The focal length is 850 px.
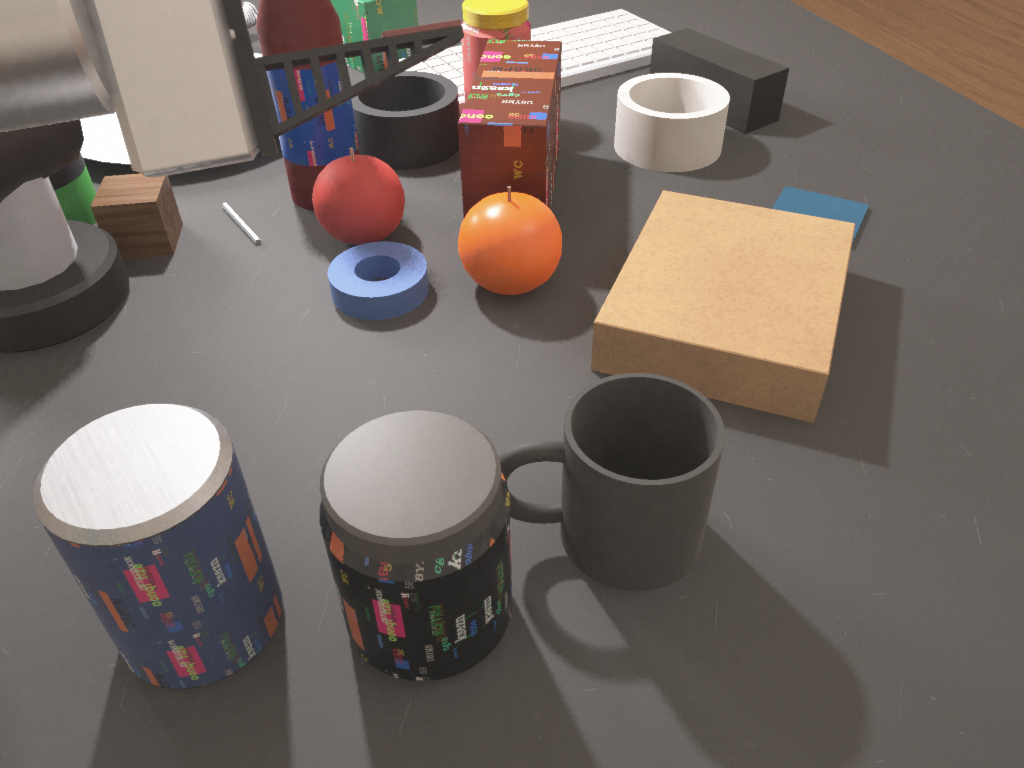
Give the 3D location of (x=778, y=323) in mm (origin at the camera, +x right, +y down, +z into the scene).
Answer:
(158, -36, 502)

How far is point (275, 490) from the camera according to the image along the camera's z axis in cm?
46.2

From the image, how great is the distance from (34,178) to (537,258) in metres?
0.32

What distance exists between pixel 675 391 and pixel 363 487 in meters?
0.16

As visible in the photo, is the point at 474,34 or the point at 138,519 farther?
the point at 474,34

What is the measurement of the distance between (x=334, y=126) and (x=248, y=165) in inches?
5.53

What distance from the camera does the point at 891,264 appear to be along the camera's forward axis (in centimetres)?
61.5

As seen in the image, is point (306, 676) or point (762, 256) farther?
point (762, 256)

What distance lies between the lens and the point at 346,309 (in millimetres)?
576

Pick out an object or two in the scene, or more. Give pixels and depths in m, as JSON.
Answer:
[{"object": "cube", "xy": [138, 215], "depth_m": 0.613}]

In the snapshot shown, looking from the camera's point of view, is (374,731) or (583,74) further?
(583,74)

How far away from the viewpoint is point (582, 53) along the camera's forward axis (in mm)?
889

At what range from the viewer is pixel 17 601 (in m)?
0.41

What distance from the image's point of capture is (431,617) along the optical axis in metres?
0.34

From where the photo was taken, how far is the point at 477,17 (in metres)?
0.70

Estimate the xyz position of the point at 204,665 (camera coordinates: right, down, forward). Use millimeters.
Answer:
(-132, 121, 363)

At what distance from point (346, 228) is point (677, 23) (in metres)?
0.58

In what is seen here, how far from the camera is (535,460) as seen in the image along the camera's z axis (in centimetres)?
38.9
